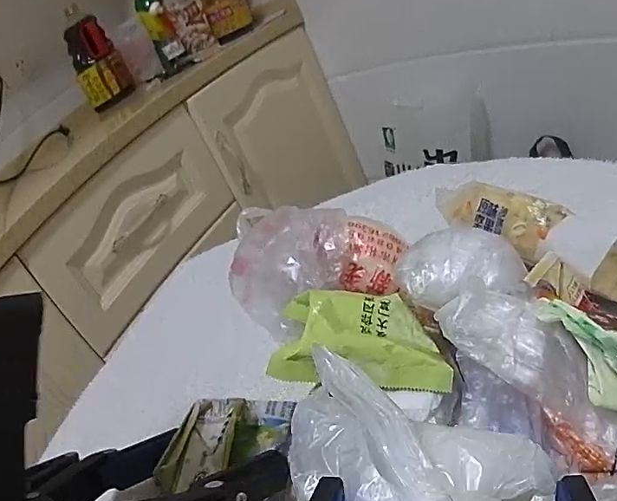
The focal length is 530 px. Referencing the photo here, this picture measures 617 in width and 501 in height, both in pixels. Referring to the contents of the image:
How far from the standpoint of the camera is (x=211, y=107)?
37.53 inches

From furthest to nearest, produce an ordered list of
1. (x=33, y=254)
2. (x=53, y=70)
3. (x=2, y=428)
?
(x=53, y=70) > (x=33, y=254) > (x=2, y=428)

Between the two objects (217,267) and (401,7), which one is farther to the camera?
(401,7)

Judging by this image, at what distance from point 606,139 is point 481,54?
0.305 meters

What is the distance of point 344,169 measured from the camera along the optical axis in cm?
126.2

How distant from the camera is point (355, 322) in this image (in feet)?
0.702

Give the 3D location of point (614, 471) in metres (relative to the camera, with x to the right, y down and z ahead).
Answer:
(0.101, 0.073, 0.145)

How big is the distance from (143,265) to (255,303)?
61.6 cm

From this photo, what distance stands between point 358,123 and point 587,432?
113.6 cm

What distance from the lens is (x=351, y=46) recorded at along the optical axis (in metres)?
1.110

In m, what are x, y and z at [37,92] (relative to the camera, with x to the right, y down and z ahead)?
(-0.698, -0.416, 1.182)

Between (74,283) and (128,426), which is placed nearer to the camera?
(128,426)

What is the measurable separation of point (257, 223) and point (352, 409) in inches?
7.09

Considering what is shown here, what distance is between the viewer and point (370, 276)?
0.276 meters

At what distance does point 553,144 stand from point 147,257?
2.634ft

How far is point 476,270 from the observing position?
201mm

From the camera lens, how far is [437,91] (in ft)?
3.538

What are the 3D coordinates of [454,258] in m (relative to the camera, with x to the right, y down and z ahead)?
(0.058, 0.003, 0.207)

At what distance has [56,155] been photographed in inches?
41.77

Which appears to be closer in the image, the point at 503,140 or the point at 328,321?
the point at 328,321

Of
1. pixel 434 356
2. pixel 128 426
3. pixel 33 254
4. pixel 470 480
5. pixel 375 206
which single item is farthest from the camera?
pixel 33 254

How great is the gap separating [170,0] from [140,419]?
994 millimetres

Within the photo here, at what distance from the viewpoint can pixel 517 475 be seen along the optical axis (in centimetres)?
10.8
